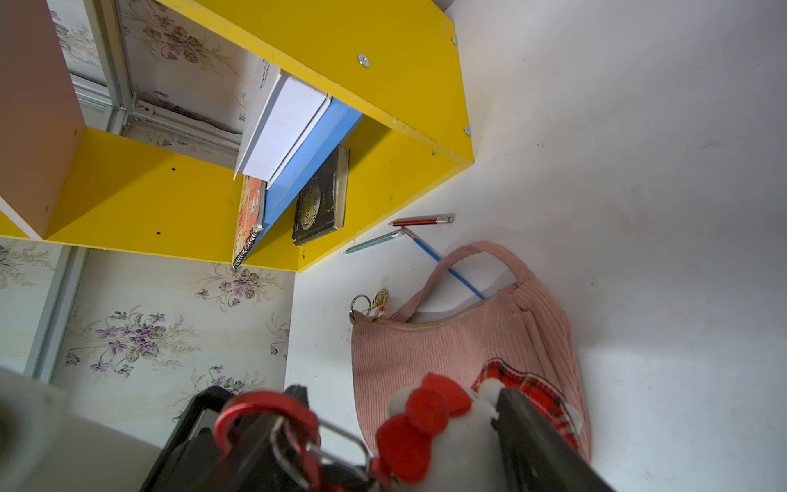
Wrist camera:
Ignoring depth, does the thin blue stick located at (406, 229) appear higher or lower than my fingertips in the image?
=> higher
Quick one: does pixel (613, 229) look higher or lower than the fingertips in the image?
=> higher
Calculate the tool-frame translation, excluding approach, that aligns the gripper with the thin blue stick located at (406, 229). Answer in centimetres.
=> right 1.1 cm / down 5.8 cm
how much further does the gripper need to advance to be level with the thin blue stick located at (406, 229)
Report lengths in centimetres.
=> 27.1 cm
